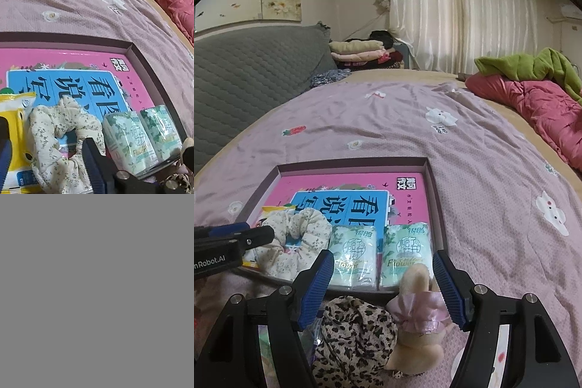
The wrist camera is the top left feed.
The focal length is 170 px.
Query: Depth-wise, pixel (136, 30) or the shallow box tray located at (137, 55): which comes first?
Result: The shallow box tray located at (137, 55) is closest.
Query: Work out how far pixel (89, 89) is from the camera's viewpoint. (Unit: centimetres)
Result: The depth is 24.5 centimetres.
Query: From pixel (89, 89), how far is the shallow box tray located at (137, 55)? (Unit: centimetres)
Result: I get 13.7 centimetres.
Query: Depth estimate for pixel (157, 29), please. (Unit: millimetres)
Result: I'd say 510 millimetres.
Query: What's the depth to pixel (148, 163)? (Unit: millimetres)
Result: I'd say 185 millimetres.
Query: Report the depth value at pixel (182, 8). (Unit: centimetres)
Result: 70.2 centimetres or so.
